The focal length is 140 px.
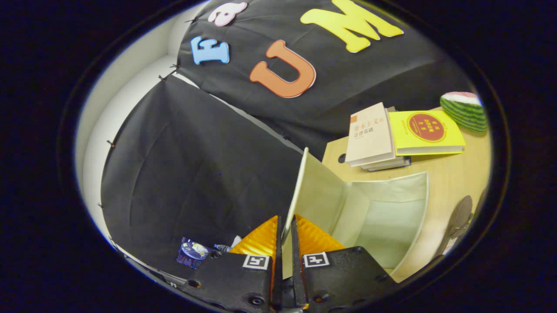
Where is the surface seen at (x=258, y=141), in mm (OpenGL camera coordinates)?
(-156, 121, -904)

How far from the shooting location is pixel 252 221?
0.802 m

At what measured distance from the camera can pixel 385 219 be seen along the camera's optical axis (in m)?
0.280

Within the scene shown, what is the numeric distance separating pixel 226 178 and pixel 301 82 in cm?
72.7

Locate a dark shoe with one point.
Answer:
(459,221)

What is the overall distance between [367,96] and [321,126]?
0.333 metres

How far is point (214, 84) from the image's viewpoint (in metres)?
0.733

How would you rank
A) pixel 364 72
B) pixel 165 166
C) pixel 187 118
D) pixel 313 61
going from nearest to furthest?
pixel 364 72
pixel 313 61
pixel 165 166
pixel 187 118

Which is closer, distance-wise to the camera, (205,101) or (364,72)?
(364,72)

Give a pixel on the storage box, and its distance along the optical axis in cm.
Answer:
[383, 217], 29.1 cm

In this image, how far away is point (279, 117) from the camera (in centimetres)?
81.8

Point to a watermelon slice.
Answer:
(465, 111)

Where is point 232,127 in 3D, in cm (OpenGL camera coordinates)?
(-32.4, 22.6, -84.4)

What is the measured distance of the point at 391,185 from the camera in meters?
0.234

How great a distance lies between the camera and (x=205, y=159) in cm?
74.6

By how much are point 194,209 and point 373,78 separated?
119.0cm

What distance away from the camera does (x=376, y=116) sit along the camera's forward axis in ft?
1.367

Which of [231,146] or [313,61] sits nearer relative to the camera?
[313,61]

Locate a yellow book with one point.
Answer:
(424, 130)

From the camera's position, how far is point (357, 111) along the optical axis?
56.7 cm

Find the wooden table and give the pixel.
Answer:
(452, 178)

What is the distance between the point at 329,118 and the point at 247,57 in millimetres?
576
